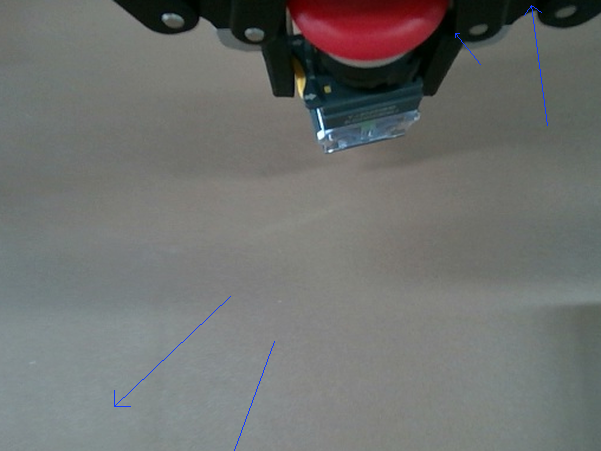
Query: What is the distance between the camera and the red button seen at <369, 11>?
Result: 4.1 inches
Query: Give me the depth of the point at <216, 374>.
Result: 8.3 inches
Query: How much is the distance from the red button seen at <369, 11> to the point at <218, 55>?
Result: 6.4 inches
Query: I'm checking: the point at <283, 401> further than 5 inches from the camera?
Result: Yes
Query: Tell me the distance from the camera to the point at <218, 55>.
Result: 9.8 inches
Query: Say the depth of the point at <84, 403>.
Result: 8.6 inches
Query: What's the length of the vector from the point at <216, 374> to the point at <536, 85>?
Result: 8.1 inches
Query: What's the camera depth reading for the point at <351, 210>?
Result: 8.6 inches
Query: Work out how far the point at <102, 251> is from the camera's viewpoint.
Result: 9.2 inches
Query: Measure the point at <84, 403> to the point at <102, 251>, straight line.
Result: 2.9 inches
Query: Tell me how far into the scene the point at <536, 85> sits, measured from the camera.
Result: 8.6 inches
